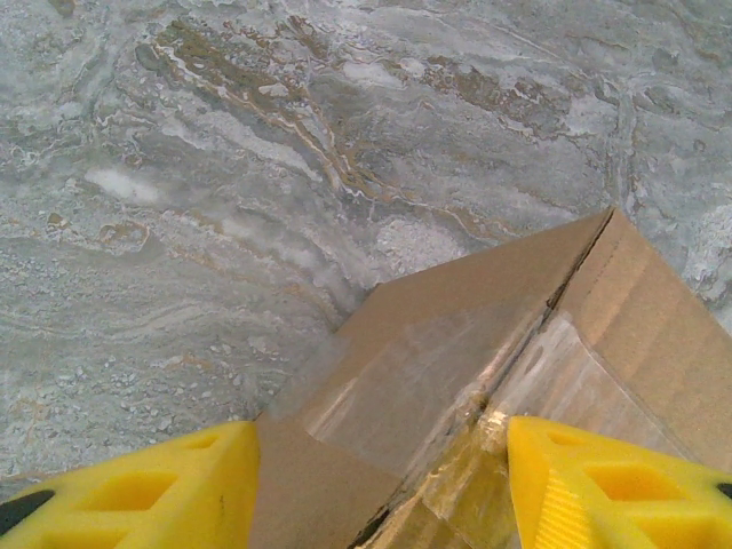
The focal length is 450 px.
Check whether the end effector's approach axis comes within 3 cm of the box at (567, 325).
Answer: no
I need the approach-axis distance from the fingertips to the box. Measure in centimeters.
Answer: about 1.8 cm
